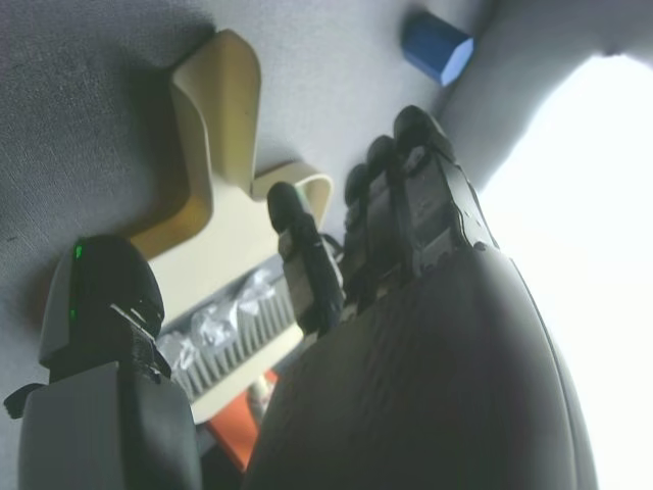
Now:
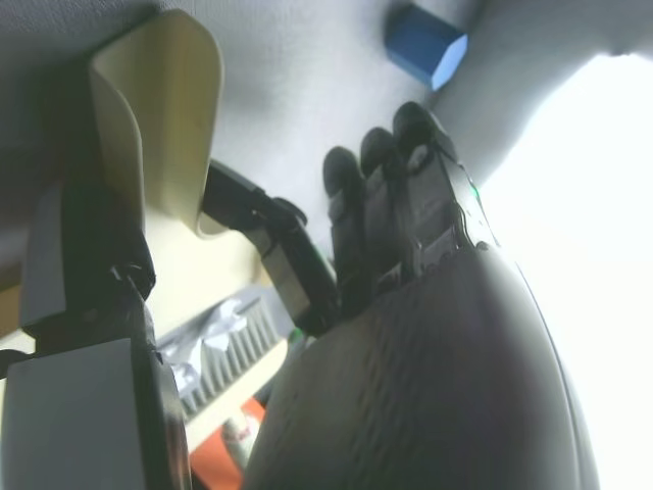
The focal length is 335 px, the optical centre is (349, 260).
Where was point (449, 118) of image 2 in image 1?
[459, 115]
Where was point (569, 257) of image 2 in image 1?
[572, 245]
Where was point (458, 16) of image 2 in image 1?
[467, 22]
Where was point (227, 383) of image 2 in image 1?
[254, 349]
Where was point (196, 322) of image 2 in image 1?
[233, 285]
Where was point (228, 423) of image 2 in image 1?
[252, 387]
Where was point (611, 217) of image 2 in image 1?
[610, 206]
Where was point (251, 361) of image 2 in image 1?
[275, 332]
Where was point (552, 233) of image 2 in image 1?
[555, 221]
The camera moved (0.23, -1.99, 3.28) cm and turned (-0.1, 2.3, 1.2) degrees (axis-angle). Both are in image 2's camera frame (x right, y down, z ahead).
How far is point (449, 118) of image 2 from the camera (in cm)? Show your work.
In image 1: (459, 115)
Lens distortion: small
Corrected for the turn = (459, 115) rotated by (0.1, -2.3, -1.2) degrees = (441, 114)
Shift in x = 441 - 449 = -8 px, too small to triangulate
Depth by eye ≈ 33.1 cm
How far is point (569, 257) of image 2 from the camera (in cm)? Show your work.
In image 1: (572, 245)
Lens distortion: small
Corrected for the turn = (572, 245) rotated by (0.1, -2.3, -1.2) degrees = (553, 240)
Shift in y = 240 - 257 = -17 px
Pixels from centre = 240 - 260 = -20 px
Depth = (focal length · move down - pixels from centre · move ahead) / shift = (335 · (-1.99) - (-20) · 3.28) / (-17) = (-666.65 - (-65.6)) / (-17) = -601.05 / (-17) = 35.4 cm
